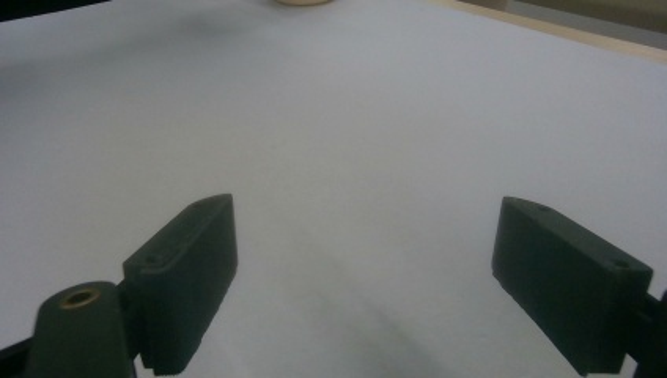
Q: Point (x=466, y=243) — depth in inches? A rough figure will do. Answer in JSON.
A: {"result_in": 8}
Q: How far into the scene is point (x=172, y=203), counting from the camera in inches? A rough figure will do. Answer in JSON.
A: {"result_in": 8}
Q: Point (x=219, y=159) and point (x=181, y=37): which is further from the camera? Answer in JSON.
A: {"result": "point (x=181, y=37)"}
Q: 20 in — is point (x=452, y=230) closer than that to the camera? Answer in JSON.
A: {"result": true}
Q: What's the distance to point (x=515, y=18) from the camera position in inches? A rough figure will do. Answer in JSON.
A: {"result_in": 16}
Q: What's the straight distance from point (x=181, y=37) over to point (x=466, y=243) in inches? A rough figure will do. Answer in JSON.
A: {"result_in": 15}
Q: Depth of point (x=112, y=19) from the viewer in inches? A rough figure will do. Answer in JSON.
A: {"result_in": 17}
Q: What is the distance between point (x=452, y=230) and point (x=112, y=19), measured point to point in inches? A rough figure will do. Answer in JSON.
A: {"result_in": 19}
